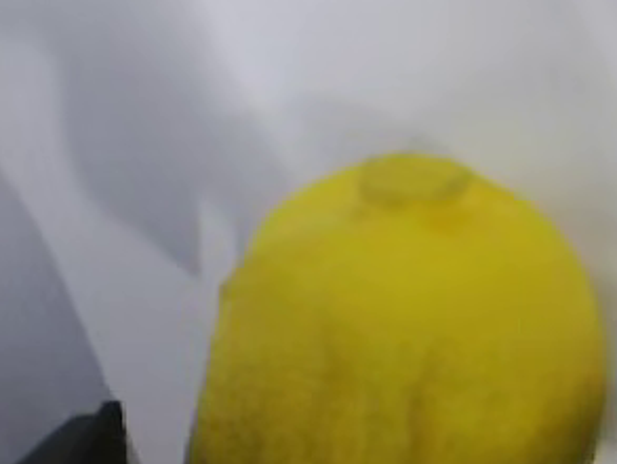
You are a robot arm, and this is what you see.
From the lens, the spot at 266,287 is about 10.6 cm away.
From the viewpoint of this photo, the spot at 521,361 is 10.1 cm away.
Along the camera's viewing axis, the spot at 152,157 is 17.2 cm out.
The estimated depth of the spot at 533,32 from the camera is 12.1 cm.
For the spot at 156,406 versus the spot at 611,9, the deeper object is the spot at 156,406.
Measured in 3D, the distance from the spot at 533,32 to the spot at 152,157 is 7.4 cm.
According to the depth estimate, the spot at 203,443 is 11.3 cm from the camera.
